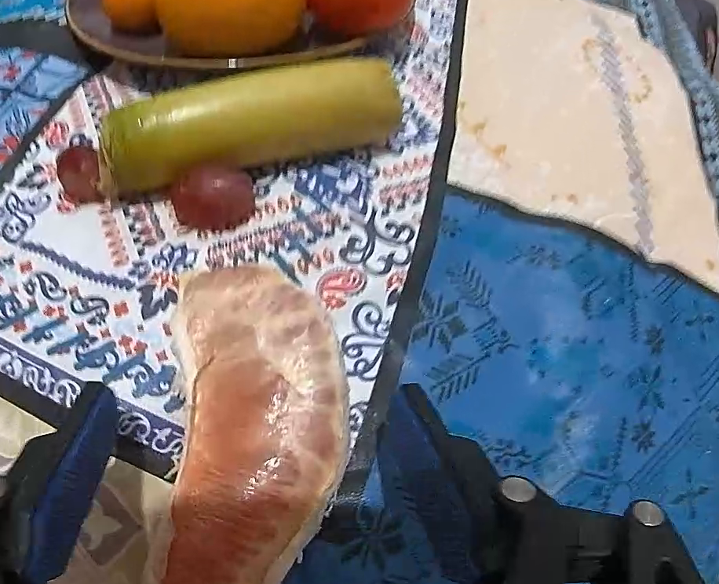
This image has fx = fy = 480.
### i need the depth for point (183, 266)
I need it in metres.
The depth is 0.150 metres.

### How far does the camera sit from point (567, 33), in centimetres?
It's roughly 26.4 centimetres from the lens.

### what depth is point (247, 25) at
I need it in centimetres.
Approximately 17.0 centimetres.

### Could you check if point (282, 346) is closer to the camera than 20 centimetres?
Yes.

